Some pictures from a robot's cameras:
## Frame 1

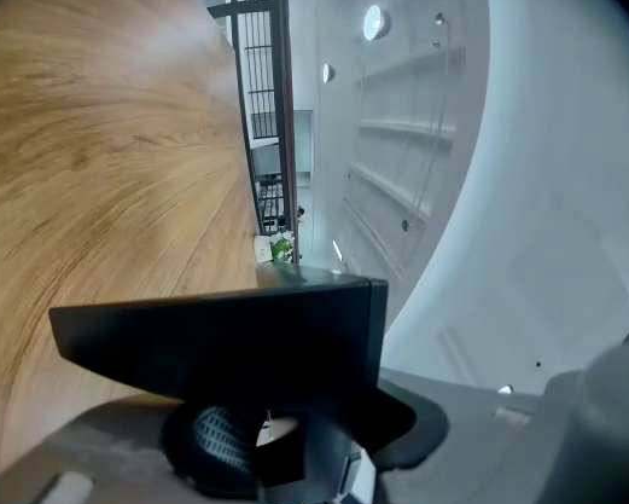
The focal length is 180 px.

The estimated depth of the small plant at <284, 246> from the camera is 2.6 feet.
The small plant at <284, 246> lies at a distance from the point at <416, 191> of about 12.2 feet.
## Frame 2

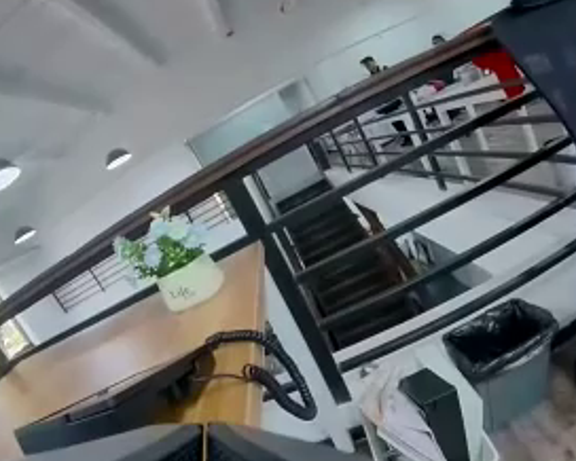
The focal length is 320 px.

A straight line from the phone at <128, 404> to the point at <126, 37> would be 17.8 feet long.
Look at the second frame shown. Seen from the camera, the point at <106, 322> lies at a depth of 2.4 feet.
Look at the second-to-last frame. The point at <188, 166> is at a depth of 0.9 feet.
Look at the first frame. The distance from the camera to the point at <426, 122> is 9.3 feet.
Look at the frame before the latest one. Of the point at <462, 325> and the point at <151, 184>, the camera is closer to the point at <151, 184>.
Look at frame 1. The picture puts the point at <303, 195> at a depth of 22.2 feet.
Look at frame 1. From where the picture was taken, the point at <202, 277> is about 0.9 feet away.
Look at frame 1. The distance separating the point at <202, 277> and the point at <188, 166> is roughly 0.7 feet.
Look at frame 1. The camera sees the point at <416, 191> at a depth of 11.5 feet.
